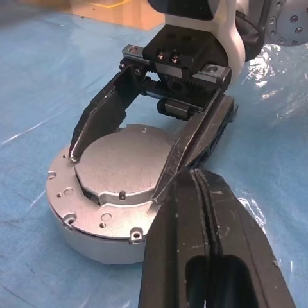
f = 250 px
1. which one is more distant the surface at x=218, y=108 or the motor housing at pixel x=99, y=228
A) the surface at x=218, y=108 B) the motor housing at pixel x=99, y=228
A
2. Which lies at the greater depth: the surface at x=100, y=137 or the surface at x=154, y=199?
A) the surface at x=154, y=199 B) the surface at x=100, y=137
B
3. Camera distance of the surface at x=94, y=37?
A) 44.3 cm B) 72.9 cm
A
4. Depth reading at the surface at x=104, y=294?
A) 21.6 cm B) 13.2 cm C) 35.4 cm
B
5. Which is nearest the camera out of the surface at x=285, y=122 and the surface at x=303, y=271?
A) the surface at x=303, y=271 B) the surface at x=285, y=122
A
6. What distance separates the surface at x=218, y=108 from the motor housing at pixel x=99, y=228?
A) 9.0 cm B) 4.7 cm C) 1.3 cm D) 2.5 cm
A
